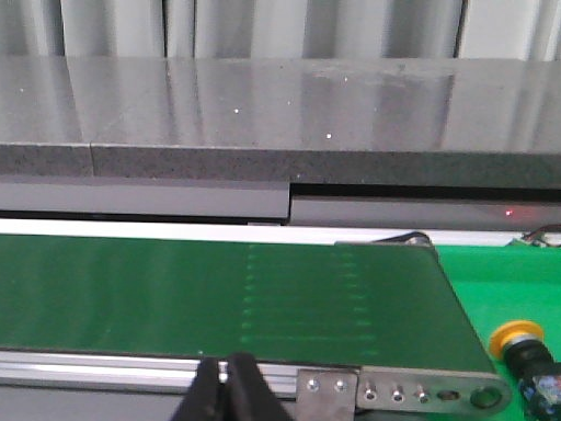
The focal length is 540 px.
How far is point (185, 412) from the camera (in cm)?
8.9
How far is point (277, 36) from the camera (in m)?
1.176
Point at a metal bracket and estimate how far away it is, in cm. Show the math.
Location: (325, 402)
Edges: (295, 411), (353, 415)
Span in pixels = √((353 − 295)² + (415 − 411)²) = 58 px
Actual span ≈ 3.3 cm
Distance from the camera = focal length × actual span ÷ span in pixels = 540 × 3.3 ÷ 58 = 30.7 cm
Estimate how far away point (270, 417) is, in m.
0.086
